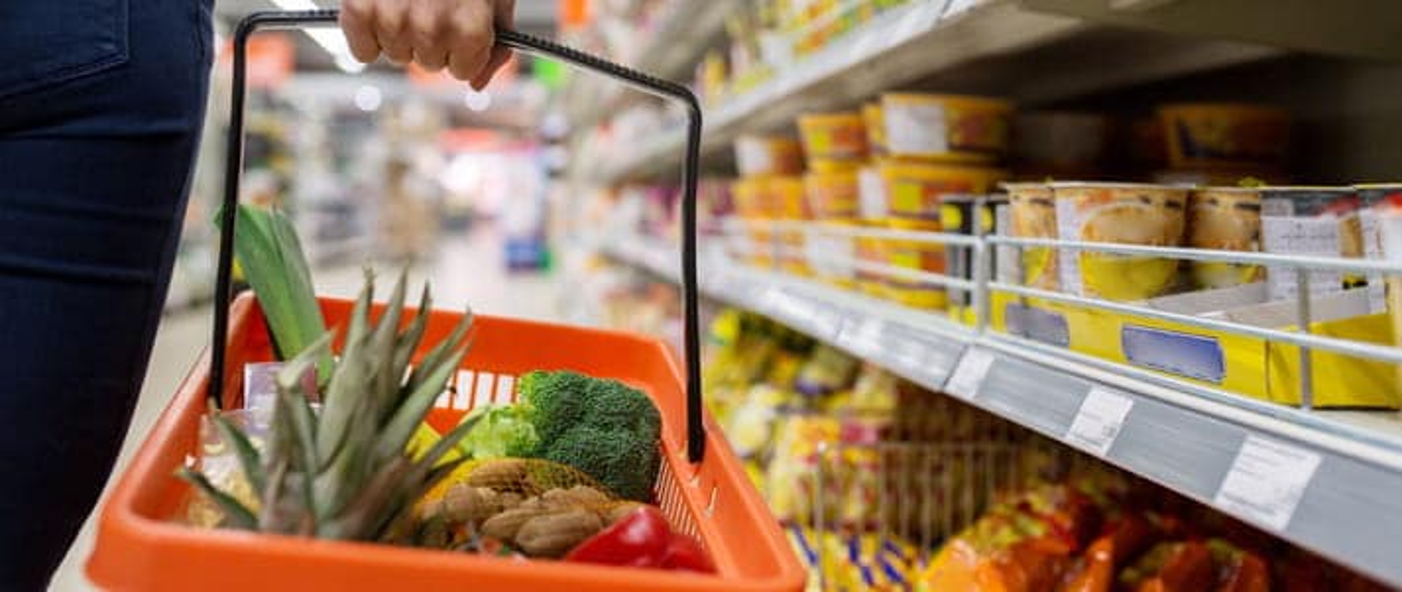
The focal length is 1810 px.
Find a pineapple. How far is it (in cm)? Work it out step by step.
Location: (350, 435)
Edges: (268, 530), (468, 313)
Span in pixels = √((468 - 268)² + (530 - 313)²) = 295 px
Real span ≈ 17.7 cm
Distance = focal length · real span / span in pixels = 1810 · 17.7 / 295 = 108.6 cm
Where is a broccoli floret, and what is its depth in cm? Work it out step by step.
Location: (594, 429)
Edges: (522, 378), (655, 471)
Span in pixels = √((655 - 522)² + (471 - 378)²) = 162 px
Real span ≈ 12.5 cm
Distance = focal length · real span / span in pixels = 1810 · 12.5 / 162 = 139.7 cm
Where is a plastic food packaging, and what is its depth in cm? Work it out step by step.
Location: (946, 126)
Edges: (883, 120), (1007, 132)
Span in pixels = √((1007 - 883)² + (132 - 120)²) = 125 px
Real span ≈ 12.9 cm
Distance = focal length · real span / span in pixels = 1810 · 12.9 / 125 = 186.8 cm
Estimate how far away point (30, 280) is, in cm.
129.1
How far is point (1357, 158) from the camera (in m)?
1.808
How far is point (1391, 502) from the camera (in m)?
1.015
